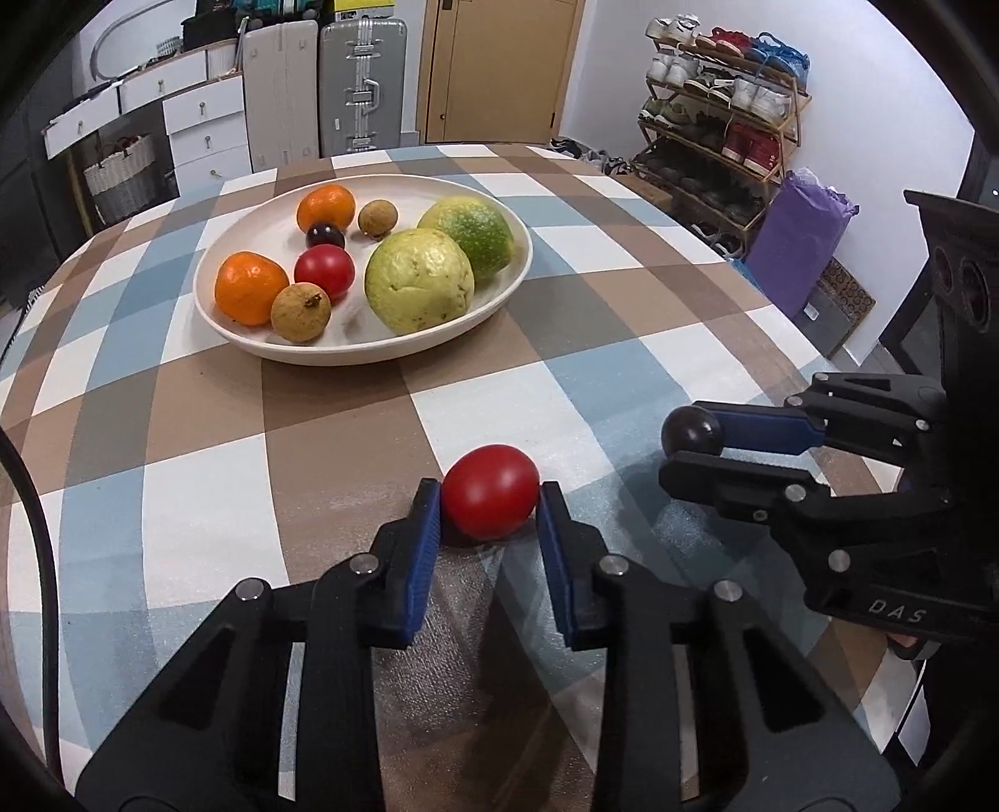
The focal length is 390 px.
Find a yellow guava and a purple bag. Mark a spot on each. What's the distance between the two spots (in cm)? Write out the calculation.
Yellow guava: pixel (419, 282), depth ≈ 18.0 cm
Purple bag: pixel (797, 245), depth ≈ 111.6 cm
Offset across the image ≈ 142.3 cm
Depth offset = 111.6 − 18.0 = 93.6 cm
Total distance = √(offset across the image² + depth offset²) = √(142.3² + 93.6²) = 170.3 cm
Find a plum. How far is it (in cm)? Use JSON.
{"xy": [691, 432], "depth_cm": 14.9}
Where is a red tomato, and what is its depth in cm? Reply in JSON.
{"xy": [491, 491], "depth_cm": 12.2}
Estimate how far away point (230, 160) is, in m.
1.277
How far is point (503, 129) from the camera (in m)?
2.227
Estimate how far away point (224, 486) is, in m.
0.148
